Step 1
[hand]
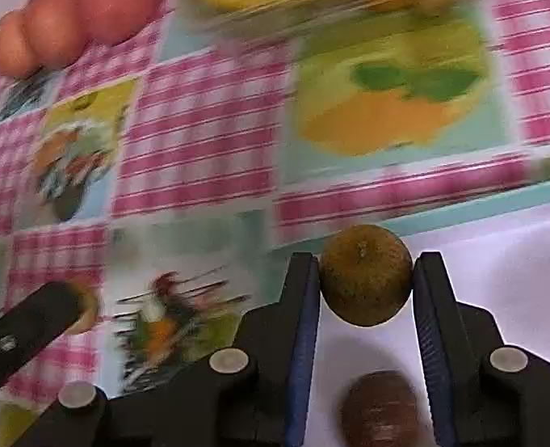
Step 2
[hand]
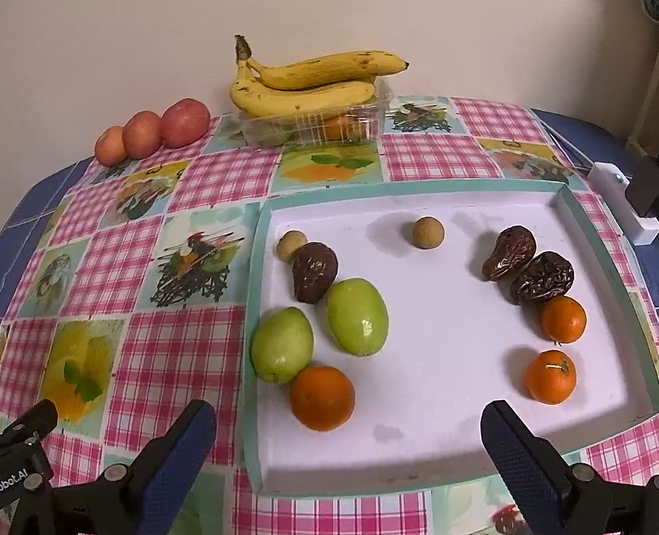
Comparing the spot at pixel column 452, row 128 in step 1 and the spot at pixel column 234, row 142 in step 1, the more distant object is the spot at pixel column 234, row 142 in step 1.
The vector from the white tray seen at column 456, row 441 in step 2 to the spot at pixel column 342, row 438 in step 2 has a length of 73 millimeters.
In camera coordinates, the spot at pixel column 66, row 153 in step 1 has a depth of 367 millimeters.
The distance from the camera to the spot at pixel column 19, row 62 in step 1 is 439 millimeters.
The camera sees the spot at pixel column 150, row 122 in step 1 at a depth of 327 millimeters.
